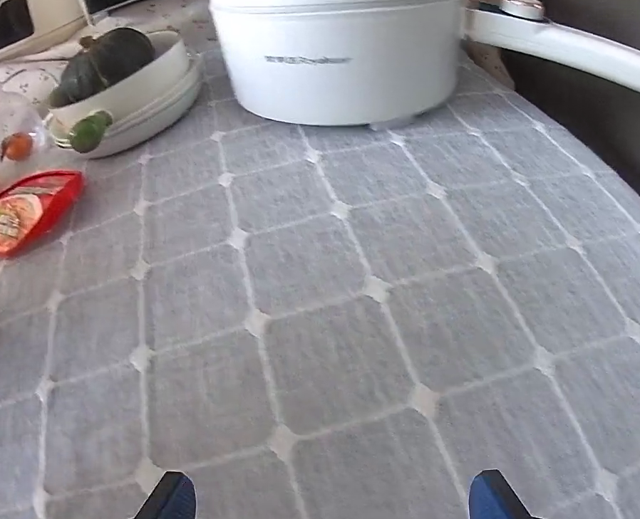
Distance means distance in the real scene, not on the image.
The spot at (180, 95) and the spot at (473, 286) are 322 millimeters apart.
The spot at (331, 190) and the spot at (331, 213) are 25 millimeters apart.
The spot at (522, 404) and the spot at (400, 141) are 234 millimeters apart.
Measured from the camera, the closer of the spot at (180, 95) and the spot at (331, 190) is the spot at (331, 190).
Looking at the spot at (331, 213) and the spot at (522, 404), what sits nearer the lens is the spot at (522, 404).
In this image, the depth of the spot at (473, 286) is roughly 246 millimeters.
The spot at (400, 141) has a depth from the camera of 352 millimeters.
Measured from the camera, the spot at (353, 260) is 268 millimeters away.
